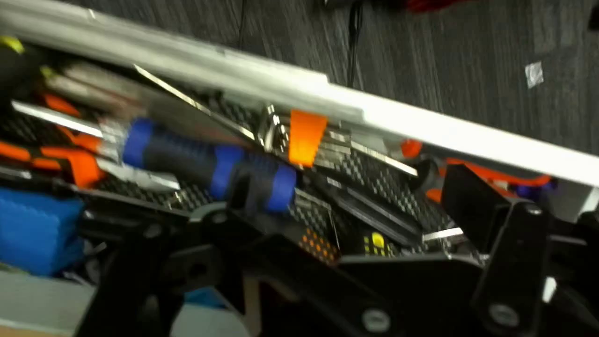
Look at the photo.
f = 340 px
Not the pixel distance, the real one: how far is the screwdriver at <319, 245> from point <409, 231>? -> 2.8 in
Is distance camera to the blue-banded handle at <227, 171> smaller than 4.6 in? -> no
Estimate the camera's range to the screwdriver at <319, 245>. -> 10.7 in
